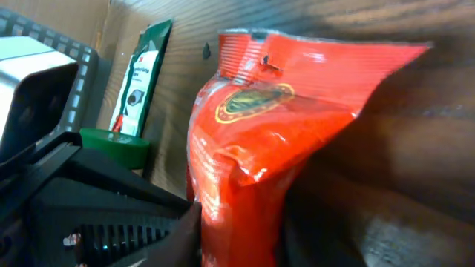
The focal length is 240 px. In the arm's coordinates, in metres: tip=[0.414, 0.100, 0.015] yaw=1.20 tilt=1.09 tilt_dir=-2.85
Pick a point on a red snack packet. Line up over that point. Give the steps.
Red snack packet: at (291, 87)
Going straight down, the gripper lands at: (278, 221)
Gap right in the image ~ 0.030 m
Gap up in the image ~ 0.048 m
Image right, in the arm's axes = (cos(yaw), sin(yaw)) = (cos(1.20), sin(1.20)) = (0.362, 0.932)
Image up, in the arm's axes = (-sin(yaw), cos(yaw)) = (-0.932, 0.362)
Move = gap right * image right + gap up * image up = 0.030 * (0.362, 0.932) + 0.048 * (-0.932, 0.362) = (-0.034, 0.045) m
New position = tip + move = (0.414, 0.100) + (-0.034, 0.045) = (0.380, 0.145) m
Length of the move = sqrt((-0.034)**2 + 0.045**2) = 0.056 m
Lined up to begin with (within 0.02 m)? 0.056 >= 0.02, so no
